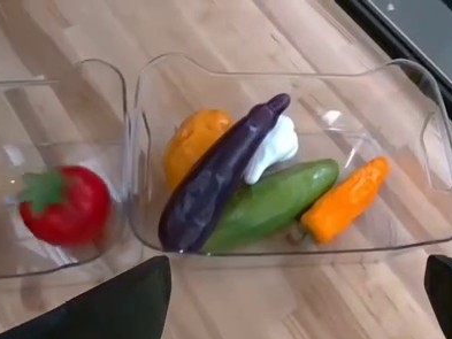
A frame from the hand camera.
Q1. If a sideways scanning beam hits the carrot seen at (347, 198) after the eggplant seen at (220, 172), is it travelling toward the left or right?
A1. right

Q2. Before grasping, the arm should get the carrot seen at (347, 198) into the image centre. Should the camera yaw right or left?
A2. right

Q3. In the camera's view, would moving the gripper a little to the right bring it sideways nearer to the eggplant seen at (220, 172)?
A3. no

